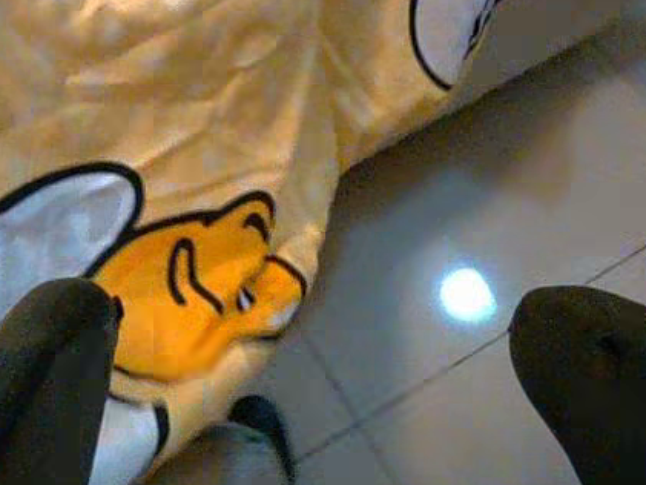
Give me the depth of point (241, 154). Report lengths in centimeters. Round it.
That's 29 centimeters.
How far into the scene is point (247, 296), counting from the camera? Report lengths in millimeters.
306 millimeters, roughly.
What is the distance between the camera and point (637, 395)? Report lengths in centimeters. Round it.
That's 8 centimeters.
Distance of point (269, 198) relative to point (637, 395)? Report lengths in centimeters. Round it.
~24 centimeters
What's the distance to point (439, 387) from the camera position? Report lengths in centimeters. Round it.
I'd say 68 centimeters.
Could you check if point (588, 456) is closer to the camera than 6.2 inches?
Yes.
